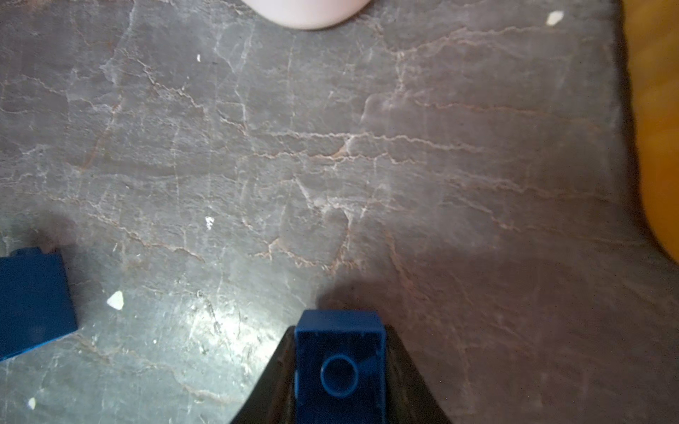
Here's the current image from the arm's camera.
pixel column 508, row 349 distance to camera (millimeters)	98
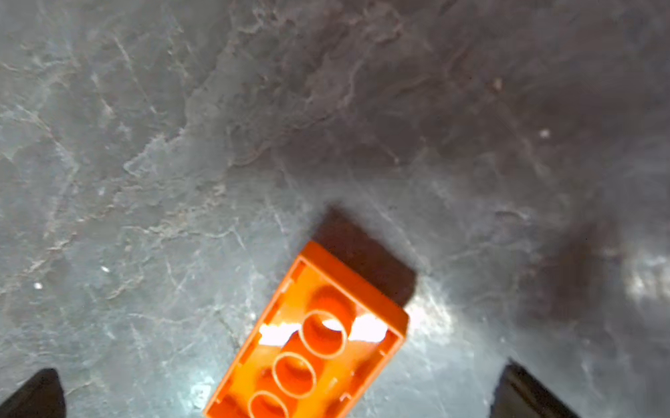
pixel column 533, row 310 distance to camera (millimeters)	120
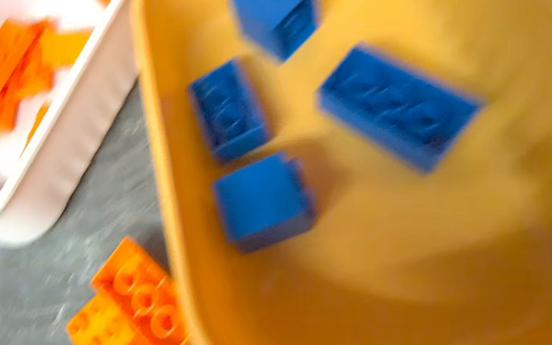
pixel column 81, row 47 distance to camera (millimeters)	255
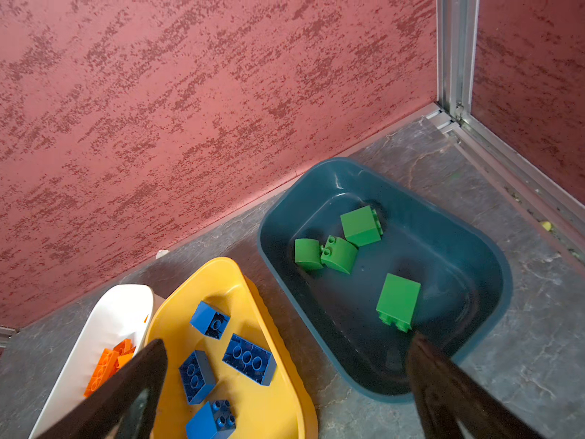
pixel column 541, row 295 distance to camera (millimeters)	230
